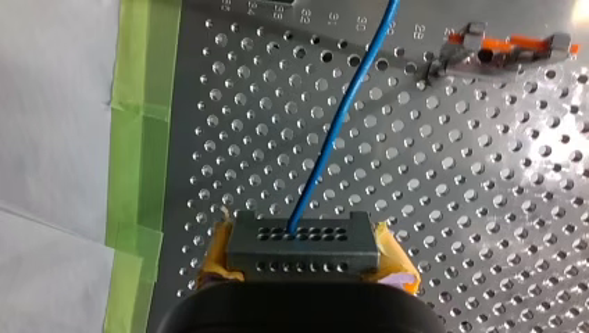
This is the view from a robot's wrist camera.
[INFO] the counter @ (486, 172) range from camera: 29.9 centimetres
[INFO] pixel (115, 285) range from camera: 37.0 centimetres
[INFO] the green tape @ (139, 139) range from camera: 34.0 centimetres
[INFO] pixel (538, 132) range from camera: 28.9 centimetres
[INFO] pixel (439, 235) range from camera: 31.3 centimetres
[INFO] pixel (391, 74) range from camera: 29.8 centimetres
